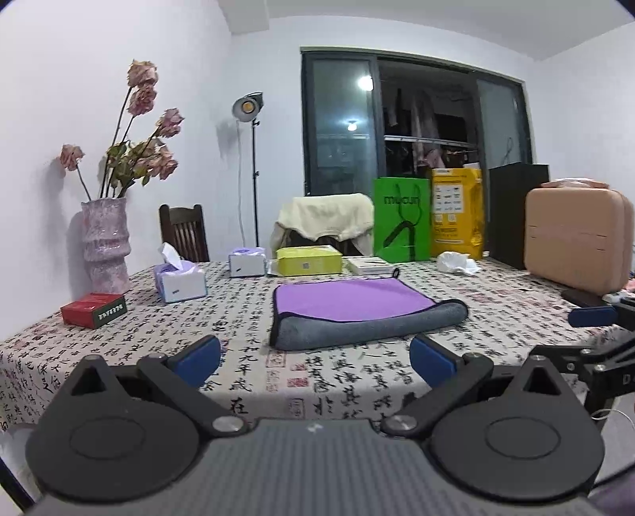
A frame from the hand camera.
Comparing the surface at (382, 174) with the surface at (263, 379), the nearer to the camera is the surface at (263, 379).
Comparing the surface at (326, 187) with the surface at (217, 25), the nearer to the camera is the surface at (217, 25).
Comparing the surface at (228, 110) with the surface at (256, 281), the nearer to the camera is the surface at (256, 281).
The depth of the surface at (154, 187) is 102 cm.
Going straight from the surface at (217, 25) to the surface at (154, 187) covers 152 cm.
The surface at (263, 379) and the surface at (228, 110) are 219 cm apart.
